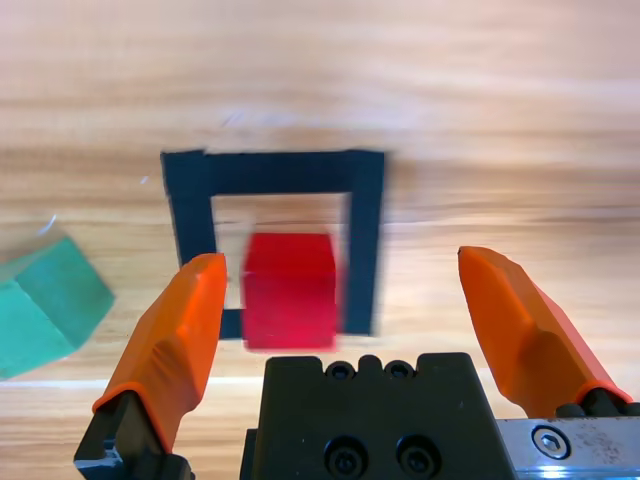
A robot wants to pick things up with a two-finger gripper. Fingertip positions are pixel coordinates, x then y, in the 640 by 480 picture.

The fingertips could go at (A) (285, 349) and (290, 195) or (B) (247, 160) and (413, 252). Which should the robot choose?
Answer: A

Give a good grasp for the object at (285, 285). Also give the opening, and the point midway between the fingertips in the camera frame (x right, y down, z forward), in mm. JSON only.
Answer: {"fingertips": [[227, 280], [354, 280]], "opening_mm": 61, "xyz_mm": [-13, 18, 190]}

